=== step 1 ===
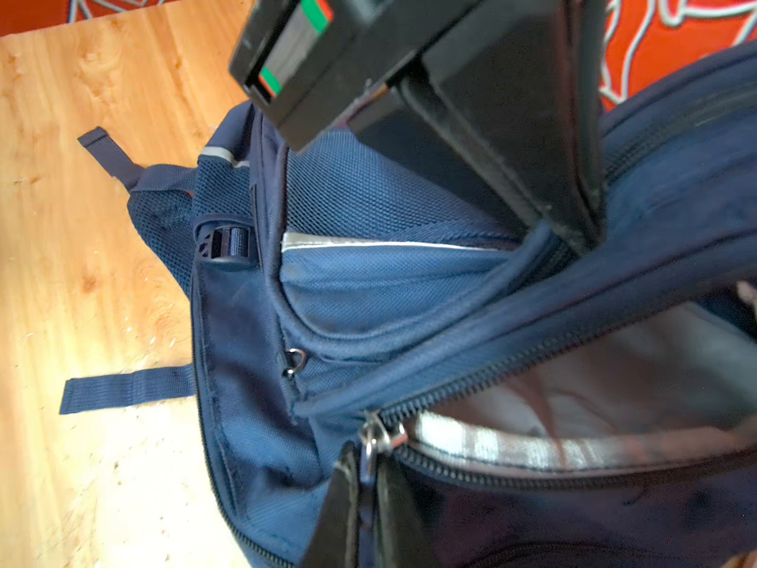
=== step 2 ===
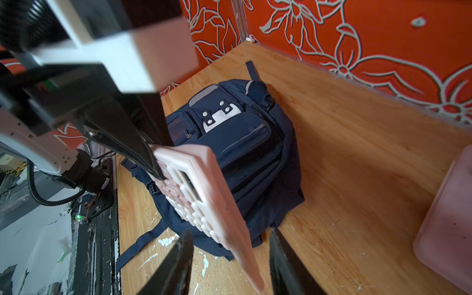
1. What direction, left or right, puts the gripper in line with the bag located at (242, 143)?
right
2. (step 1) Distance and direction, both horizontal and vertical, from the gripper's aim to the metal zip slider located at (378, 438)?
4 mm to the right, 15 mm up
